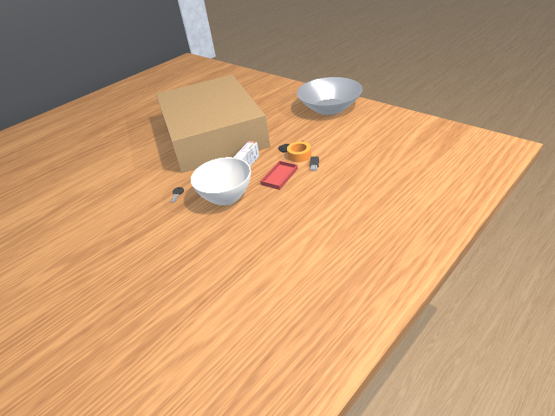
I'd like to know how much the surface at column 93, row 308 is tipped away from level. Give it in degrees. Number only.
0
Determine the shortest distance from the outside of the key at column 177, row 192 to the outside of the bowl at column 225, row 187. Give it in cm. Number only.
5
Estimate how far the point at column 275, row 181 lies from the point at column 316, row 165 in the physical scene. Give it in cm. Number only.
9
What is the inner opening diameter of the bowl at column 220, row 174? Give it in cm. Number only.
10
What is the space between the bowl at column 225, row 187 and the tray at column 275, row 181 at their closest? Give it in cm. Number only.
3
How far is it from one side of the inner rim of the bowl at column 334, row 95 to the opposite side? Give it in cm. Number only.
15
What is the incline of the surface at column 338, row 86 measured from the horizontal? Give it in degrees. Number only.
48
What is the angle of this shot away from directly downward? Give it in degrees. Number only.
50
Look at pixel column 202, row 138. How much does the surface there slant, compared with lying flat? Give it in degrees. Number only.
89
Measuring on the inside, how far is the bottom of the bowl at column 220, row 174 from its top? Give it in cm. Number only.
5
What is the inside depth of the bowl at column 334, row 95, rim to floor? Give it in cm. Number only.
4
